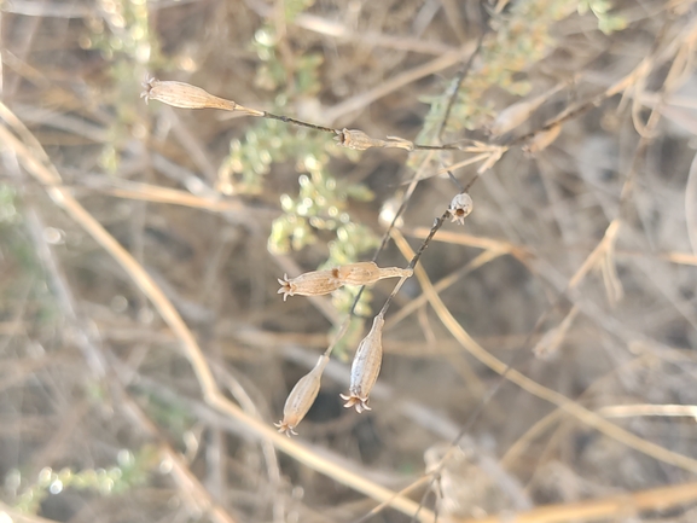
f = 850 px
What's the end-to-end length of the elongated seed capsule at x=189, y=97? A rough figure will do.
about 2 centimeters

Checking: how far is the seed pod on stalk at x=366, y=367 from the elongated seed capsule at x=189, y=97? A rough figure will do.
about 5 centimeters

